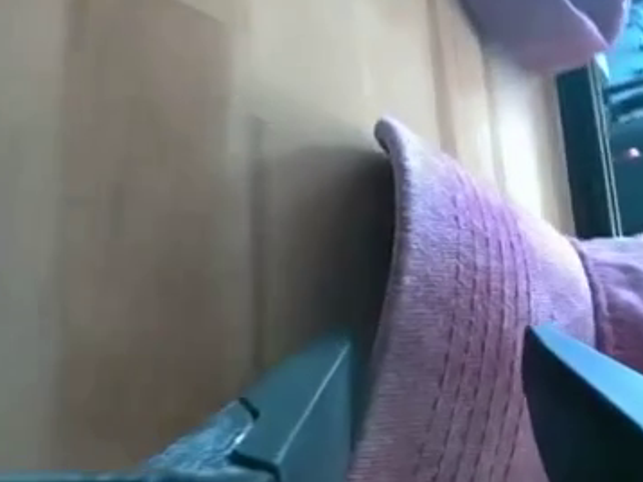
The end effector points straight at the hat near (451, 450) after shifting 0.2 centimetres to the right and 2.8 centimetres down.
